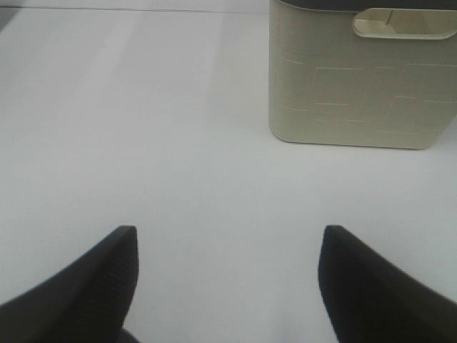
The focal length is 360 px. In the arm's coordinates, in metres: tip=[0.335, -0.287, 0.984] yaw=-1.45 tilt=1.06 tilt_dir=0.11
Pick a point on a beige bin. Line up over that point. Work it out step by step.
Beige bin: at (360, 86)
Going straight down, the gripper lands: below the image
Offset right in the image ≈ 0.144 m
Offset up in the image ≈ 0.242 m
Image right, in the arm's axes = (cos(yaw), sin(yaw)) = (cos(-1.45), sin(-1.45)) = (0.121, -0.993)
Image up, in the arm's axes = (-sin(yaw), cos(yaw)) = (0.993, 0.121)
Move = offset right × image right + offset up × image up = 0.144 × (0.121, -0.993) + 0.242 × (0.993, 0.121) = (0.258, -0.114) m
New position = tip + move = (0.335, -0.287) + (0.258, -0.114) = (0.593, -0.401) m
Length of the move = √(0.258² + (-0.114)²) = 0.282 m
Lined up to begin with (within 0.02 m)? 0.282 ≥ 0.02, so no
